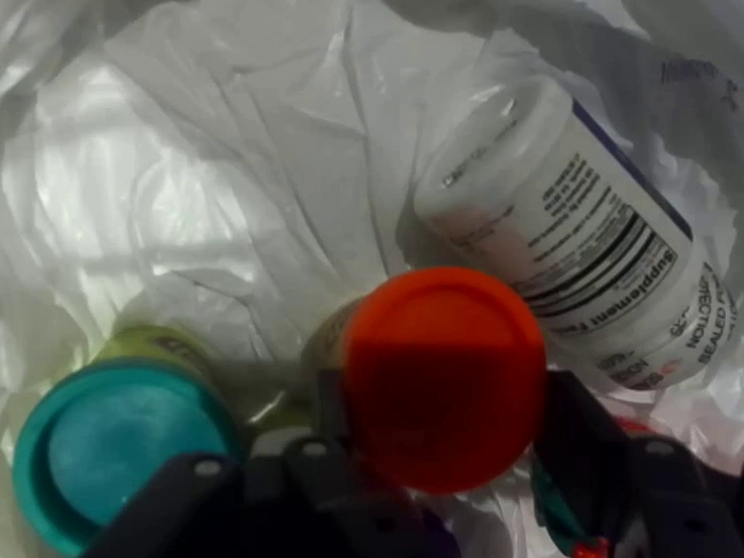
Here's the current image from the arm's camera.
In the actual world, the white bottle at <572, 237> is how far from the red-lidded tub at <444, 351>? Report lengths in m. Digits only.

0.041

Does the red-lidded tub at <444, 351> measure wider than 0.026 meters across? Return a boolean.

True

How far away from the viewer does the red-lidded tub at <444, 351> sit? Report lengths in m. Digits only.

0.157

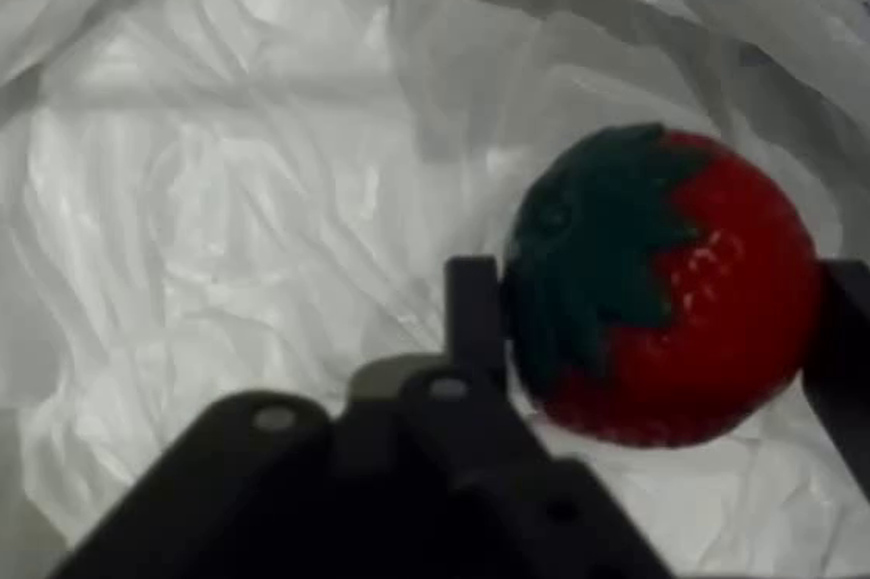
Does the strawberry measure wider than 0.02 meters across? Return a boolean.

True

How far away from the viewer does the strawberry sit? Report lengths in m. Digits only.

0.149

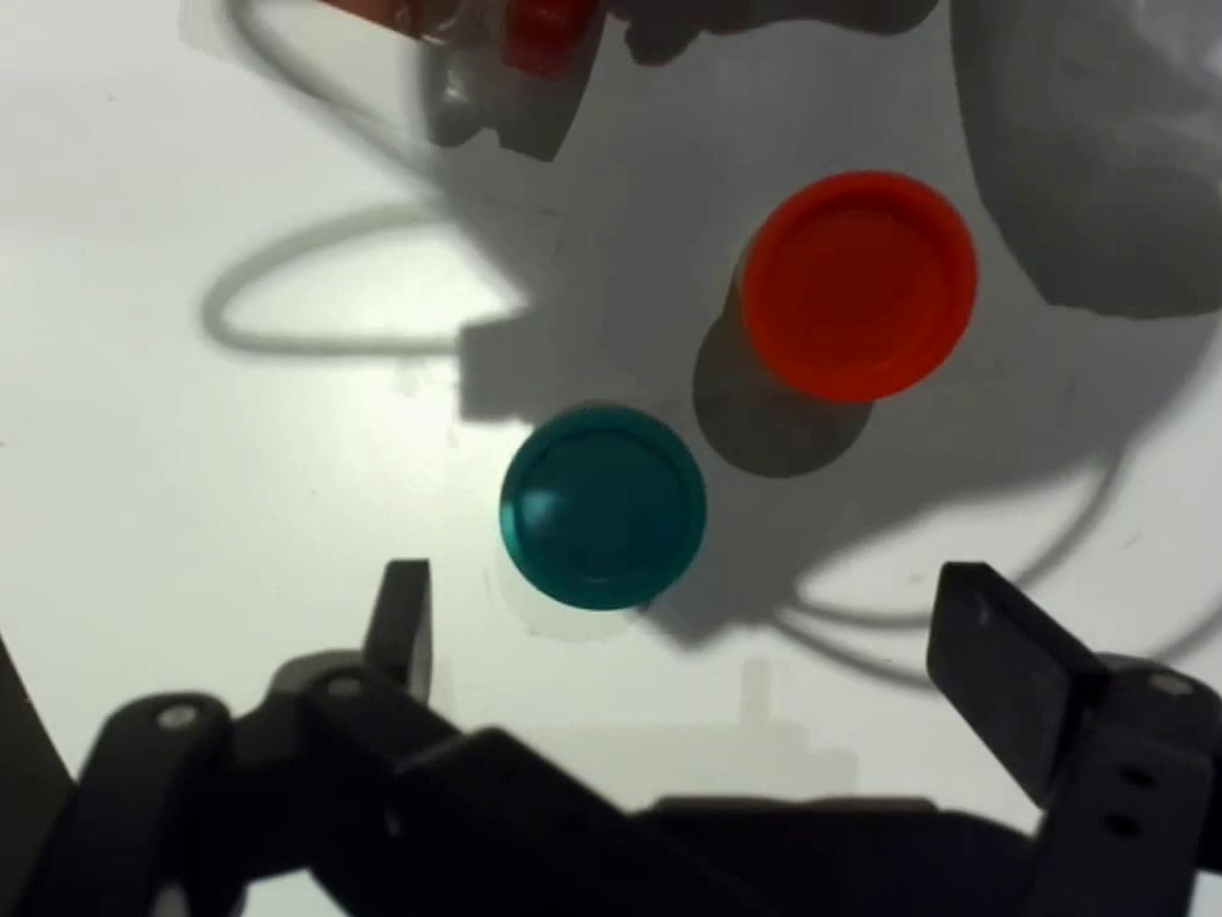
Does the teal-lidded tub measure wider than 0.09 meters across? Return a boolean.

False

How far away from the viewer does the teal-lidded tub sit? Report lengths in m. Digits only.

0.226

